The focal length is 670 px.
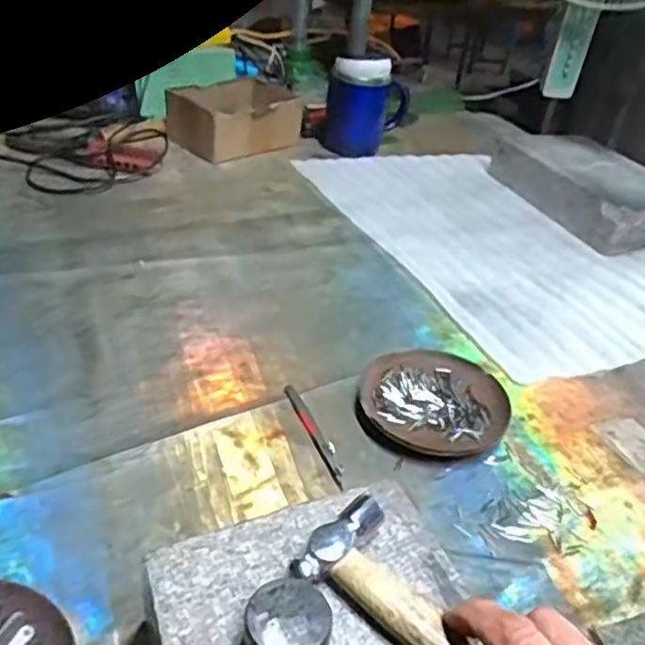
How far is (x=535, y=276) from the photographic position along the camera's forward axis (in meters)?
0.713

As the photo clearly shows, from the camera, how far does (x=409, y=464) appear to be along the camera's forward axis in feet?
1.576

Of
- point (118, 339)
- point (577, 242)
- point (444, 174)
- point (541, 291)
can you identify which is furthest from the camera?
point (444, 174)

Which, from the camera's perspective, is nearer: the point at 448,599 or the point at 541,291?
the point at 448,599

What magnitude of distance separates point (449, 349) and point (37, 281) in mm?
384

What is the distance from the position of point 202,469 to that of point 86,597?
0.347 ft

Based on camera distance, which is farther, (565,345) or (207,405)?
(565,345)

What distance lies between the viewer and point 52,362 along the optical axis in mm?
536

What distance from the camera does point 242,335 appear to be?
22.84 inches

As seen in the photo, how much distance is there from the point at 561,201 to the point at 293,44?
693 mm

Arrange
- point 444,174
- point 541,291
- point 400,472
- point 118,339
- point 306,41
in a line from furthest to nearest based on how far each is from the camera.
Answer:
point 306,41 > point 444,174 > point 541,291 > point 118,339 > point 400,472

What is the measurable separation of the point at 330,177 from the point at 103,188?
0.290m

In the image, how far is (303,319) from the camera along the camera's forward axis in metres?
0.616

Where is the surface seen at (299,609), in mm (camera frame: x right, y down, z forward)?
(-10, 126, 292)

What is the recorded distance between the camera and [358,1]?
1.119 meters

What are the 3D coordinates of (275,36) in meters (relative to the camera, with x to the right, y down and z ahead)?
(-0.092, -0.554, 1.289)

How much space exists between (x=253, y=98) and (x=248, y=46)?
0.836 ft

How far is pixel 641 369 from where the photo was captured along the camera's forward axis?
23.75 inches

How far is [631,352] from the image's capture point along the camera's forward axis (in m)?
0.611

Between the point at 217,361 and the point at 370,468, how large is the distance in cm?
15.5

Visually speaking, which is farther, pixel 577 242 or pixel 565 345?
pixel 577 242

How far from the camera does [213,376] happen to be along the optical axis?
528mm

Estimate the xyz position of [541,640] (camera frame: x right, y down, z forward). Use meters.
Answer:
(0.085, 0.124, 0.260)
